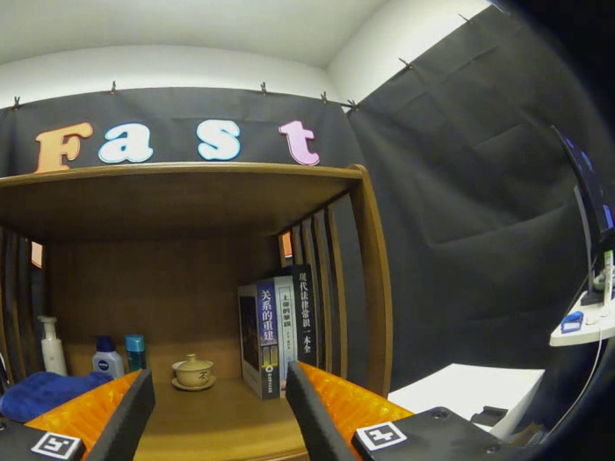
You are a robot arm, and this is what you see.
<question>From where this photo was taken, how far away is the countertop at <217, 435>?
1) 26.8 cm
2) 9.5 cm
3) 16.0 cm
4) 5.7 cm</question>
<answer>1)</answer>
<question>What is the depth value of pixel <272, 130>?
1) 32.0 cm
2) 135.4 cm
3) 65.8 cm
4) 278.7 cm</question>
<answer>2)</answer>
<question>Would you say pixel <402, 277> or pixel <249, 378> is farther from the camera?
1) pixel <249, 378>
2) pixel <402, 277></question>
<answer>2)</answer>
